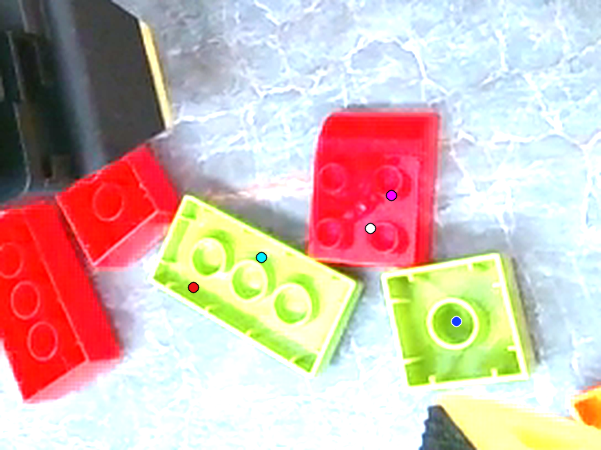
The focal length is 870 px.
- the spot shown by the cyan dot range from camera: 27.8cm
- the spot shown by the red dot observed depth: 28.6cm
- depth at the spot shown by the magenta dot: 24.9cm
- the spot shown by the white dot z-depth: 25.1cm
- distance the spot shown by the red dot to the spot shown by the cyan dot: 2.6cm
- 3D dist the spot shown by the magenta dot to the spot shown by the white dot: 1.1cm
